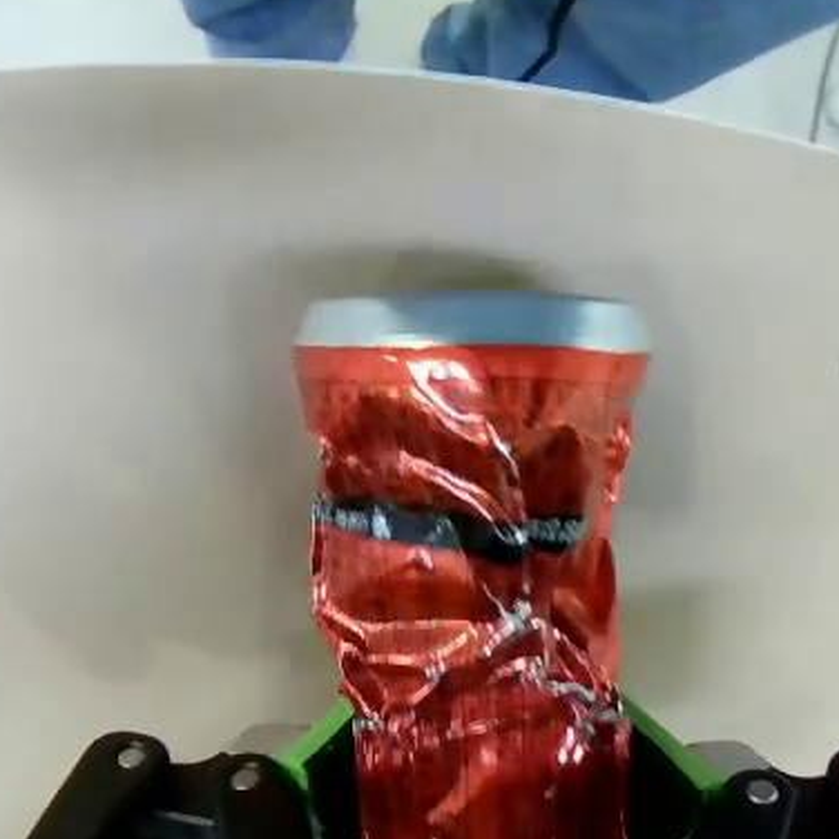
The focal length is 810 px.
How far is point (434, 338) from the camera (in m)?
0.106
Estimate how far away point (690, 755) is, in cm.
10.9
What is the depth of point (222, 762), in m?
0.106
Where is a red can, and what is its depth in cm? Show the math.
Position in the image: (469, 413)
Edge pixels: (316, 619), (613, 623)
Apparent span = sqrt((613 - 316)^2 + (623 - 619)^2) = 297 px
Real span ≈ 4.2 cm
Distance from the camera = focal length * real span / apparent span = 810 * 4.2 / 297 = 11.5 cm
